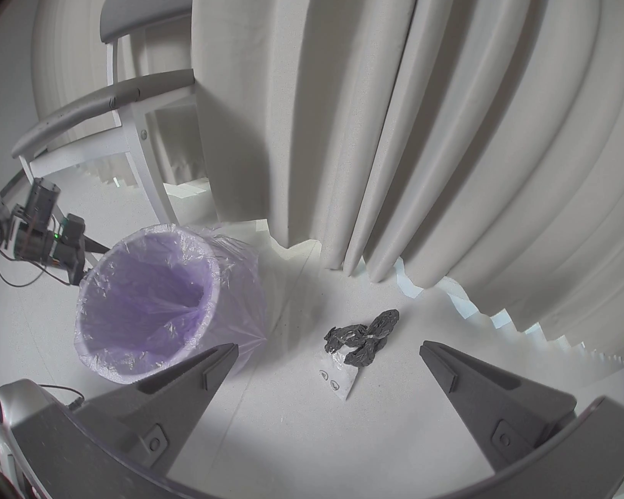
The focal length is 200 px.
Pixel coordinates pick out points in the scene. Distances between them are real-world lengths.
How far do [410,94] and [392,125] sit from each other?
4.9 cm

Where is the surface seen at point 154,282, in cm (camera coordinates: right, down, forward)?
(-27.0, 5.6, 28.9)

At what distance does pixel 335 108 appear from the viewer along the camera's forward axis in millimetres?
312

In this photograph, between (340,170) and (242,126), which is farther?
(242,126)

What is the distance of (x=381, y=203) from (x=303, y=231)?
0.816 feet

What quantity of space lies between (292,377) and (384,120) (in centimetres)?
48.8

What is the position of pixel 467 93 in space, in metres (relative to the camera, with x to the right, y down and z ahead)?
(0.196, -0.202, 0.168)

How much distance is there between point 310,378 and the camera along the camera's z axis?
1.227 feet

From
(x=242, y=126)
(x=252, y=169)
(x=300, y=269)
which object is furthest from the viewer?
(x=300, y=269)

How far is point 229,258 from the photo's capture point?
27.3cm

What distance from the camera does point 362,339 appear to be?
29.6 cm

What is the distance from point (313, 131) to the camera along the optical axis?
0.333 meters

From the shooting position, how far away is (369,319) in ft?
1.555

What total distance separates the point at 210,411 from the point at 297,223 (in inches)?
17.96

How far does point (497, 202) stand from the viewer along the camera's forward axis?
26.7 cm

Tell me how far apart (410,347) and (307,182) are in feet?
1.515

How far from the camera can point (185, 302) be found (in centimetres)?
32.4

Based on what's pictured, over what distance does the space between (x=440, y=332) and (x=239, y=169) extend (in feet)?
2.243

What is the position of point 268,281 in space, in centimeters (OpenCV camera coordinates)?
(-11.6, 8.3, 52.0)

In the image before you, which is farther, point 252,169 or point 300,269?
point 300,269

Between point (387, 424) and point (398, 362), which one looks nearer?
point (387, 424)

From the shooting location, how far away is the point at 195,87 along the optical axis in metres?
0.302

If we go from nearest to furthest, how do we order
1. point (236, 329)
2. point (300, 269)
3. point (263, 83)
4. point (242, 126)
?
point (236, 329) → point (263, 83) → point (242, 126) → point (300, 269)
